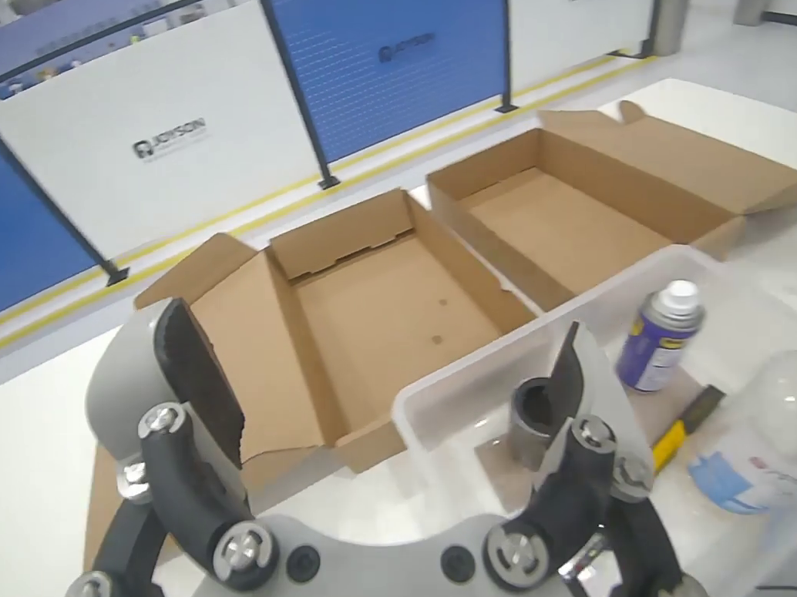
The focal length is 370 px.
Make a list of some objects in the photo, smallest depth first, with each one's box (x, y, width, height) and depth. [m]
1. yellow black utility knife: [653, 385, 72, 89]; 0.298 m
2. open cardboard box: [86, 190, 448, 375]; 0.465 m

